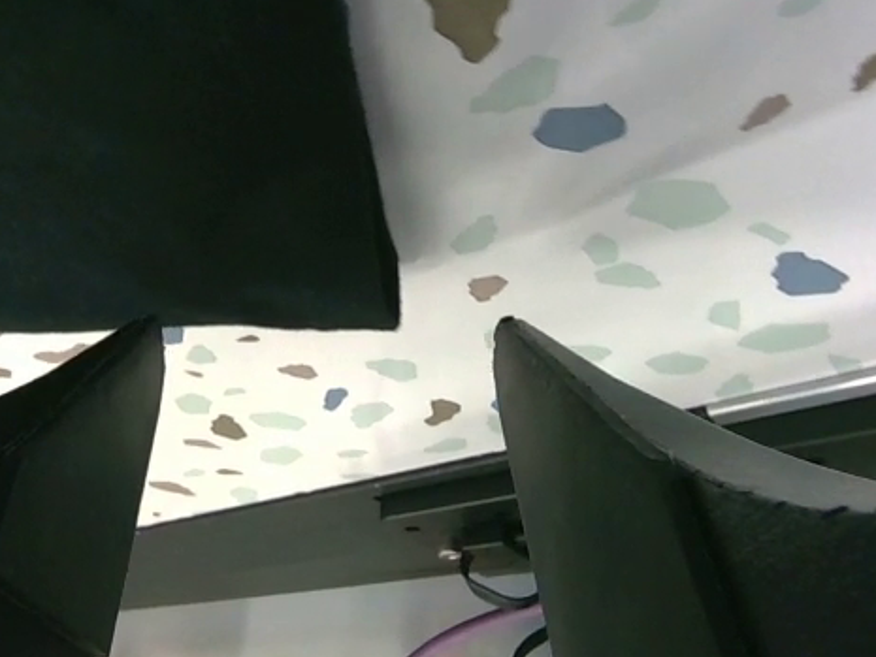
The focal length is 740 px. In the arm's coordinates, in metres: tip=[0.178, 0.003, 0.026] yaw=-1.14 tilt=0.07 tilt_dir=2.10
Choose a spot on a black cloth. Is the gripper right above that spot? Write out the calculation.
Black cloth: at (36, 80)
Where the gripper would land: (334, 254)
Error right in the image: about -0.053 m
Error up in the image: about 0.046 m
Image right, in the arm's axes = (cos(yaw), sin(yaw)) = (cos(-1.14), sin(-1.14)) = (0.418, -0.909)
Image up, in the arm's axes = (-sin(yaw), cos(yaw)) = (0.909, 0.418)
Move = error right * image right + error up * image up = -0.053 * (0.418, -0.909) + 0.046 * (0.909, 0.418) = (0.020, 0.067) m
New position = tip + move = (0.178, 0.003) + (0.020, 0.067) = (0.198, 0.070) m
Length of the move = sqrt(0.020^2 + 0.067^2) = 0.070 m
Lined up (within 0.02 m)? 0.070 >= 0.02, so no
